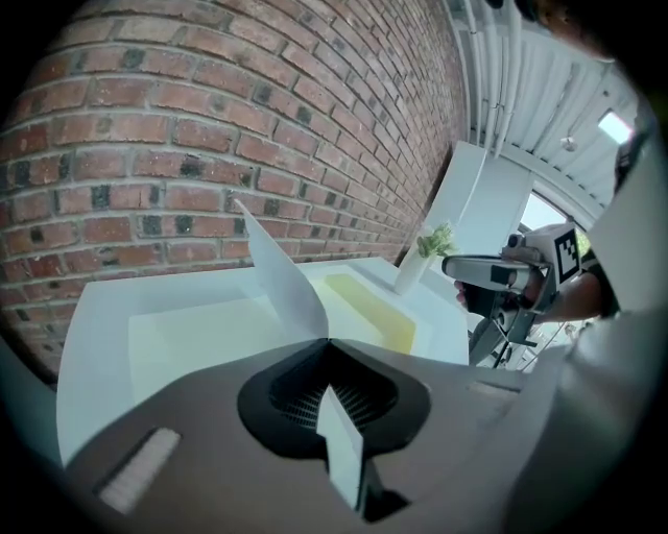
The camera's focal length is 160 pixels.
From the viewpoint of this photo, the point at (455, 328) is 51 cm away.
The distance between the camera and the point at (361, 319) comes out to 38 cm.
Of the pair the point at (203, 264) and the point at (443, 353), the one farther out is the point at (443, 353).
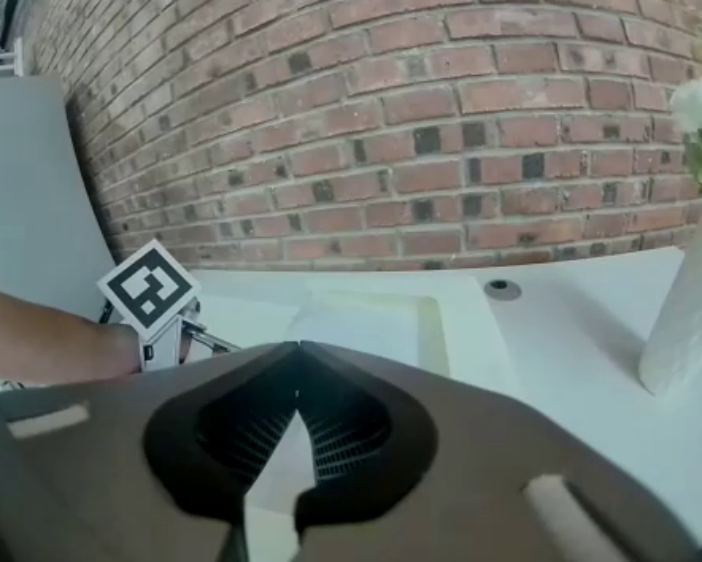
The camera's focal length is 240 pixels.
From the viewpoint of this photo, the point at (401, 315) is 35 cm away.
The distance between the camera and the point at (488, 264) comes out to 44 cm.
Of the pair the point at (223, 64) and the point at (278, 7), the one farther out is the point at (223, 64).
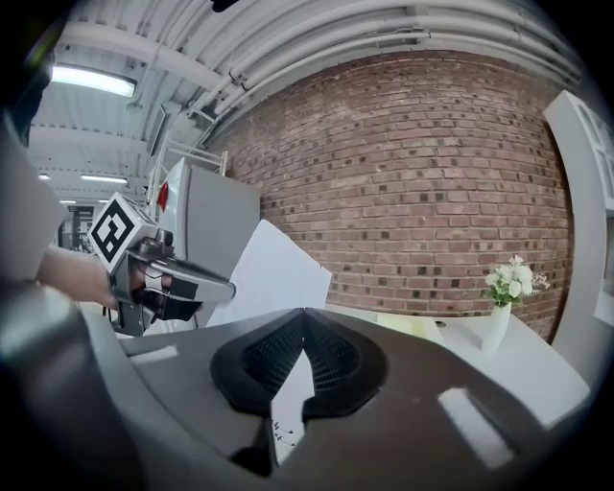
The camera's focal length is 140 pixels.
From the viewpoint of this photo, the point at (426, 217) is 56 cm away.
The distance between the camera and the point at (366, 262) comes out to 71 cm.
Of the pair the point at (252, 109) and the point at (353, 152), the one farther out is the point at (252, 109).
